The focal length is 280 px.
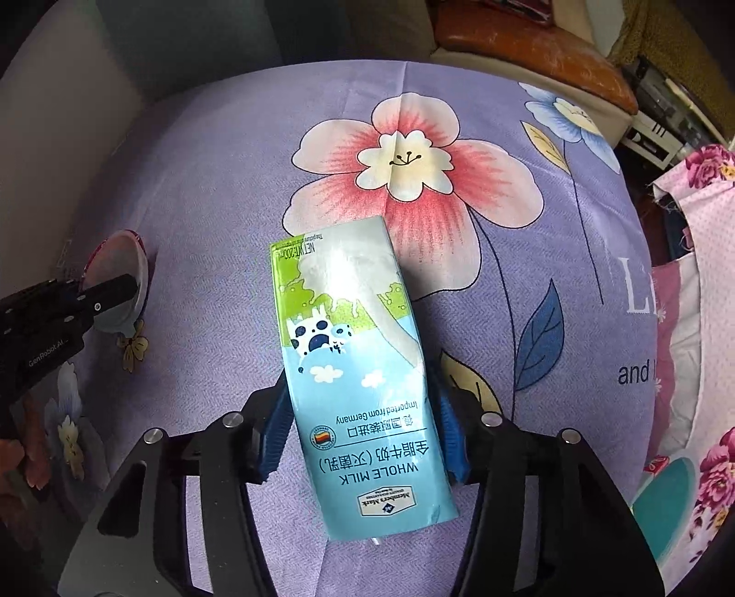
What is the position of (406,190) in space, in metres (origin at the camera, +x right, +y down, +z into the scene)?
(0.025, -0.061, 0.155)

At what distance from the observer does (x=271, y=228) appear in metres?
0.158

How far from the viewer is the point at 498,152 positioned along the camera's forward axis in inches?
6.37

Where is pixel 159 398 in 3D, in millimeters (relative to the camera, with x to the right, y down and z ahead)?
(-125, 63, 131)

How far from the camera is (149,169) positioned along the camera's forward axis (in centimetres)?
20.2

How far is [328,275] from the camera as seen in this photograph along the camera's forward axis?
105 millimetres

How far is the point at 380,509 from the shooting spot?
0.256 feet

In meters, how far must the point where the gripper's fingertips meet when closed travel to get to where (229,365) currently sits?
0.072

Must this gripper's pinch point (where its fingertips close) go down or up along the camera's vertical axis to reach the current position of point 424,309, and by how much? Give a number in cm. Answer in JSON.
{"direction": "up", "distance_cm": 3.0}

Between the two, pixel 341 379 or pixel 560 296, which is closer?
pixel 341 379

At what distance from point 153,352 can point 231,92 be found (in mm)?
273

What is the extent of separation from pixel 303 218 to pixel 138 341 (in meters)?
0.141

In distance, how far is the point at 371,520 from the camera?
7.7cm

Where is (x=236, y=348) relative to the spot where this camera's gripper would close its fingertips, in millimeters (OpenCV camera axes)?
(-68, -9, 7)

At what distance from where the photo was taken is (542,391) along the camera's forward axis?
113mm

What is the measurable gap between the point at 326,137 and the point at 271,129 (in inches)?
2.09

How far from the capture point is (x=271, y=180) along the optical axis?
0.172 meters

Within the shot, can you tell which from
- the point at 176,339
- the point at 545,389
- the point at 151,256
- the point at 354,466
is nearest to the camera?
the point at 354,466

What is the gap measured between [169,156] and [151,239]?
100 mm

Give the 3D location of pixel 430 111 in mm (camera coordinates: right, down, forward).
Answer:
(51, -141, 179)

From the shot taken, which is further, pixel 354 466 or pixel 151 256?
pixel 151 256

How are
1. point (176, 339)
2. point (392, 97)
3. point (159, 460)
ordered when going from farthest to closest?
1. point (392, 97)
2. point (176, 339)
3. point (159, 460)

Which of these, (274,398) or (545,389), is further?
(545,389)

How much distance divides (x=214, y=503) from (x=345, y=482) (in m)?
0.051

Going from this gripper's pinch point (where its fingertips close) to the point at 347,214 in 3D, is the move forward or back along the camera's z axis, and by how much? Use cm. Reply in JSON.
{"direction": "forward", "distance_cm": 2.6}

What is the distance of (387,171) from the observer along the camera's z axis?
0.162 metres

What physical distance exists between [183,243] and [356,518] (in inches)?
7.45
